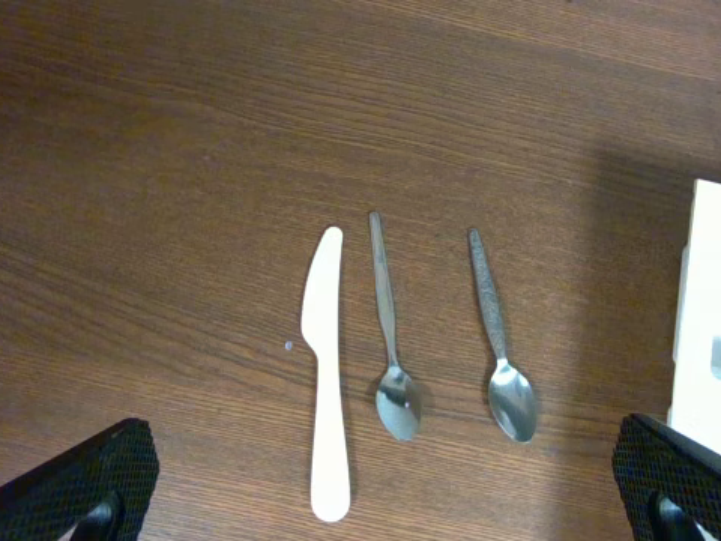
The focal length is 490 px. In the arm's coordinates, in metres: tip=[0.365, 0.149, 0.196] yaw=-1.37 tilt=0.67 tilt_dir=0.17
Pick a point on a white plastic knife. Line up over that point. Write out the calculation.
White plastic knife: at (326, 374)
Spot straight below the gripper: (379, 399)
Offset right in the image ≈ -0.032 m
Offset up in the image ≈ 0.014 m
Image right, in the arm's axes = (cos(yaw), sin(yaw)) = (cos(-1.37), sin(-1.37)) = (0.199, -0.980)
Image up, in the arm's axes = (-sin(yaw), cos(yaw)) = (0.980, 0.199)
Move = offset right * image right + offset up * image up = -0.032 * (0.199, -0.980) + 0.014 * (0.980, 0.199) = (0.007, 0.034) m
New position = tip + move = (0.365, 0.149) + (0.007, 0.034) = (0.372, 0.183) m
Distance to move = sqrt(0.007^2 + 0.034^2) = 0.035 m
Lined up before the move (within 0.02 m)? 0.035 >= 0.02, so no
